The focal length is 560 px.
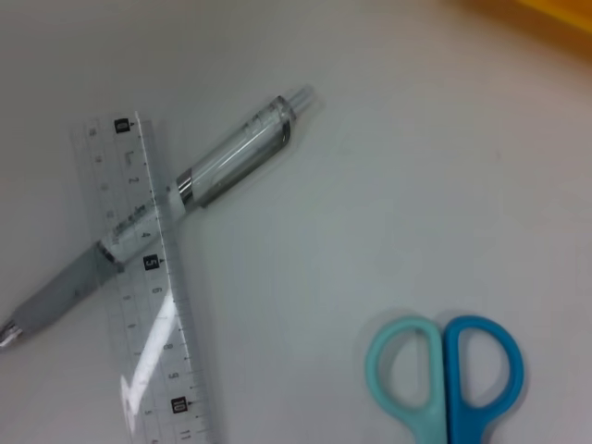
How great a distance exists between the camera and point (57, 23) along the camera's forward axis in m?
0.227

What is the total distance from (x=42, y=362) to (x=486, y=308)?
0.160 metres

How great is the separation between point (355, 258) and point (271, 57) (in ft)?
0.280

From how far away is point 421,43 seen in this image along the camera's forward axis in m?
0.217

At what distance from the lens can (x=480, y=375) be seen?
0.197 m

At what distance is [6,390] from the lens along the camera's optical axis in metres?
0.203

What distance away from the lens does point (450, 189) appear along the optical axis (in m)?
0.207

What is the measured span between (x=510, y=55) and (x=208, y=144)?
0.120 meters

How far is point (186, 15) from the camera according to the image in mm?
225

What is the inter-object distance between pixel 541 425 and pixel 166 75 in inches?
7.37

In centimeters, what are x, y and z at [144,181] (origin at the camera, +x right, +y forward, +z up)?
(-5.9, 21.1, 1.6)

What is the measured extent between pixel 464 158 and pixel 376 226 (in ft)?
0.136

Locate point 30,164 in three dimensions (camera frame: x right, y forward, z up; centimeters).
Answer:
(-10.5, 21.7, 2.3)

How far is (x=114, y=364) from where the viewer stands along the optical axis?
20.3 centimetres

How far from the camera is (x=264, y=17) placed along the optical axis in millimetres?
223

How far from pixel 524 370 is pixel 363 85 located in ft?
0.387

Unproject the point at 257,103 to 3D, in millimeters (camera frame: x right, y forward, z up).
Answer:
(-17, 217, 47)

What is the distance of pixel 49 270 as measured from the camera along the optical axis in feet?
0.688
